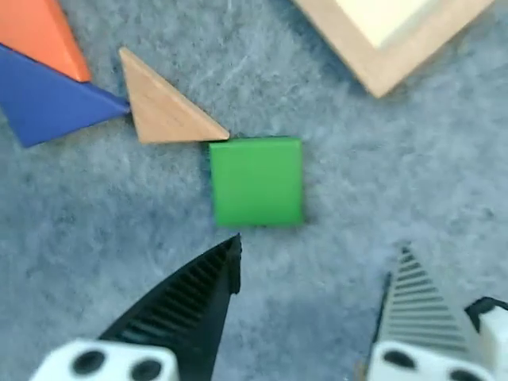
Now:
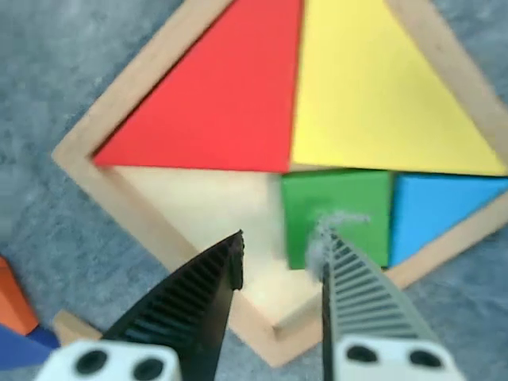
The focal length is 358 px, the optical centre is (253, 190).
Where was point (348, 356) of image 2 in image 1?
on the gripper
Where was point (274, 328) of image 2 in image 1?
[396, 32]
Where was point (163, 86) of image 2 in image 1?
out of view
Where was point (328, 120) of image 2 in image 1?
out of view
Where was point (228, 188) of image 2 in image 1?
out of view
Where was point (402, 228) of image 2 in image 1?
out of view
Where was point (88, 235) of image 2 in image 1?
out of view
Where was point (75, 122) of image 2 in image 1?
out of view
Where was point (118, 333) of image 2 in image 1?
on the gripper
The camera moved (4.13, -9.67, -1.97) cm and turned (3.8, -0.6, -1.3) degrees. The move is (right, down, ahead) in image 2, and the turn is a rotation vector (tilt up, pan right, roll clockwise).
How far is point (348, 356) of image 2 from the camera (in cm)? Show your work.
Same point in image 1: it moves with the camera, so can't triangulate
Estimated depth ≈ 7.3 cm
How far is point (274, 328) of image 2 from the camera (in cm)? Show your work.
Same point in image 1: (396, 32)
Lens distortion: small
Without the rotation = (396, 32) rotated by (-3.8, 0.6, 1.3) degrees = (400, 62)
Shift in y = 62 - 328 = -266 px
Pixels from centre = 62 - 190 = -128 px
Depth = (focal length · move down - pixels from centre · move ahead) / shift = (358 · (-9.67) - (-128) · (-1.97)) / (-266) = (-3461.86 - 252.16) / (-266) = -3714.02 / (-266) = 14.0 cm
